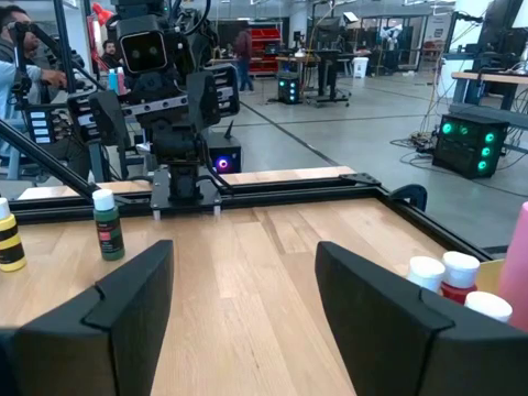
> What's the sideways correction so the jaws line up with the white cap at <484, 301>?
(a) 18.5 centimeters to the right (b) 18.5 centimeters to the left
a
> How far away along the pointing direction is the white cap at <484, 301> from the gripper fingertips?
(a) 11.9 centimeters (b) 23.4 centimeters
a
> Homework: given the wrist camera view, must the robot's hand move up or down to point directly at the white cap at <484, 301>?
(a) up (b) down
b
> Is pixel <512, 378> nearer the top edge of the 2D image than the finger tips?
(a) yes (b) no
b
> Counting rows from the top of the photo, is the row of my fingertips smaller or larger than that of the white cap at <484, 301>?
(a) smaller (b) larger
a
